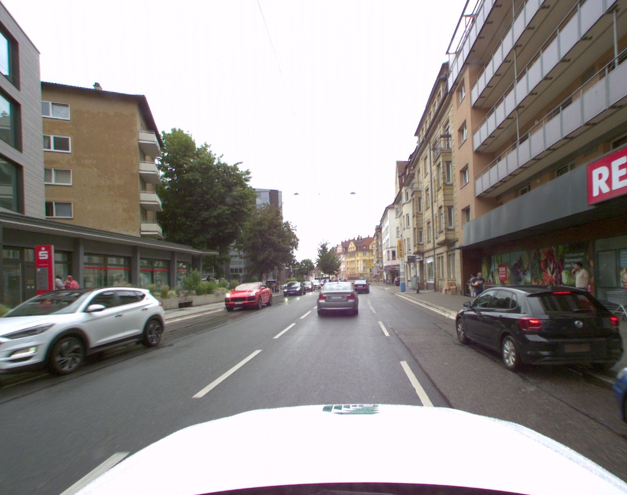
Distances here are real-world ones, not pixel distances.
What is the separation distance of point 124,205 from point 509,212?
30.6 meters

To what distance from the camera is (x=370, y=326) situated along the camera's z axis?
10550 millimetres

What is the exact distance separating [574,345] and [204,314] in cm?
1799

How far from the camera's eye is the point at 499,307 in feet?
19.6

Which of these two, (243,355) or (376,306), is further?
(376,306)

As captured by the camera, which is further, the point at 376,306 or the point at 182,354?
the point at 376,306

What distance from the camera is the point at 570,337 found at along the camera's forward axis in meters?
4.87

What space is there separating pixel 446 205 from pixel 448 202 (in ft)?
0.80

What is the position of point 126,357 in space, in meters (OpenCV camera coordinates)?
(-4.19, 2.51, 8.05)

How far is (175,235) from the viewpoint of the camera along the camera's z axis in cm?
4144

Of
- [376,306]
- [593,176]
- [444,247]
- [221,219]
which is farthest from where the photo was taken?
[221,219]

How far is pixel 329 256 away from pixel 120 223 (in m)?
23.9

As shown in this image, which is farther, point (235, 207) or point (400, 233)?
point (400, 233)

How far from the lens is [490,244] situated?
20014mm

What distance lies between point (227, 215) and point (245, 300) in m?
22.5

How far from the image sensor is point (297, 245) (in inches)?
1907

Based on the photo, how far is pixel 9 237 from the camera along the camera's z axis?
17.3 meters

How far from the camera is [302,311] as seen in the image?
1620 cm

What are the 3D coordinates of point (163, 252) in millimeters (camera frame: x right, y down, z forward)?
(-12269, 516, 29878)

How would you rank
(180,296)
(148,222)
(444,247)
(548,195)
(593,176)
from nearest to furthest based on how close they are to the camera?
1. (593,176)
2. (548,195)
3. (180,296)
4. (444,247)
5. (148,222)

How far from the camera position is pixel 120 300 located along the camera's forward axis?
28.5 ft

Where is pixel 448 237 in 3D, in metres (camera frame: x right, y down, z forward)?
(9.90, -0.71, 24.17)

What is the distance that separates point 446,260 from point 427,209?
26.6ft
